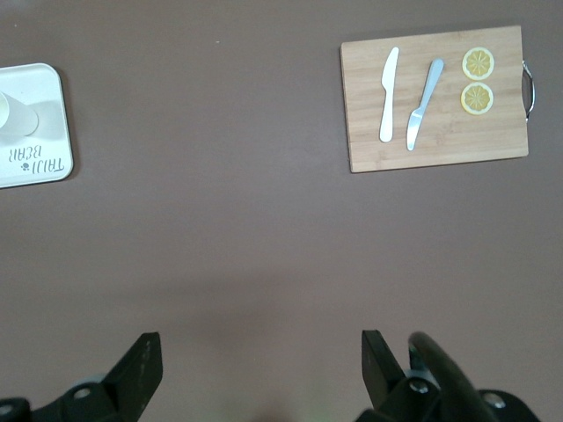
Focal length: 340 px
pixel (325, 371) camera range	66.1 centimeters.
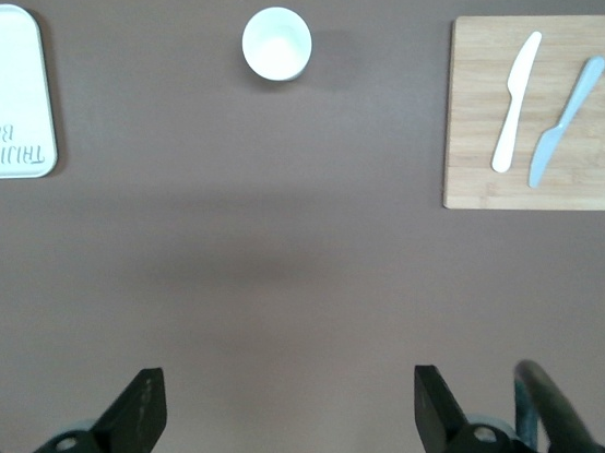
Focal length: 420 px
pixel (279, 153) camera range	56.5 centimeters.
